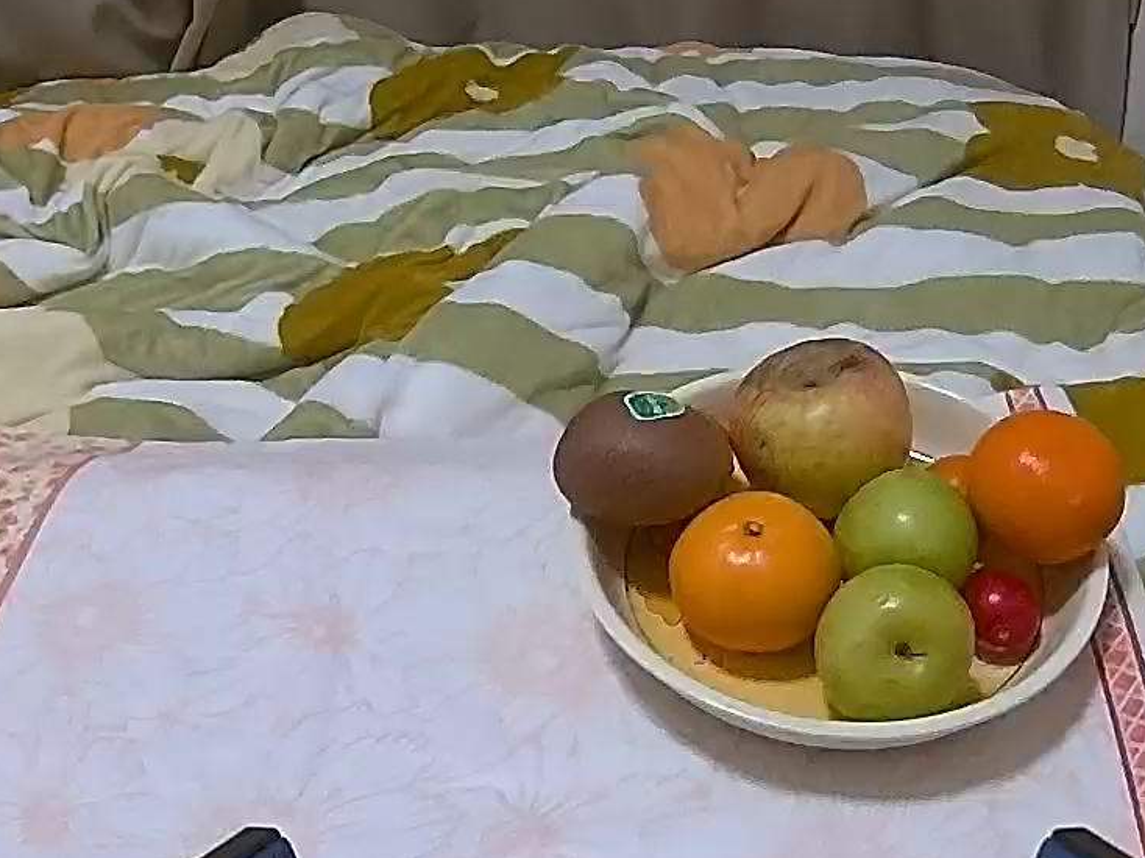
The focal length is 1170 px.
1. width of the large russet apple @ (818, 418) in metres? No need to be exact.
0.07
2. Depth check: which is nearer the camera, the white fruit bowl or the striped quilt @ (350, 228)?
white fruit bowl
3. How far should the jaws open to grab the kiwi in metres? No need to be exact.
0.06
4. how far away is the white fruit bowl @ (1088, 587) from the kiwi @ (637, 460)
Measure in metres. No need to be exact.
0.17
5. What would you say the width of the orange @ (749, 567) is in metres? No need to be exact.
0.06
